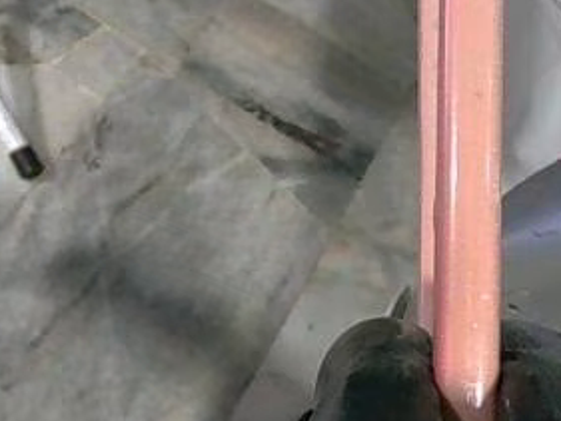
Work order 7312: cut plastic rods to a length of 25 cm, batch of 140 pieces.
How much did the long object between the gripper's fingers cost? The photo can't tell me that.
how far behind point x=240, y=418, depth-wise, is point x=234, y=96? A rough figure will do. Around 19 cm.
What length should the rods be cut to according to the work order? 25 cm
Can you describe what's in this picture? A glossy pinkish-orange bar stands upright between dark gripper fingers above a grey, marbled tile surface, with part of a white object with a dark tip at the left edge.
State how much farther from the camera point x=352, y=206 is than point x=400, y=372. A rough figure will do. Around 88 cm.
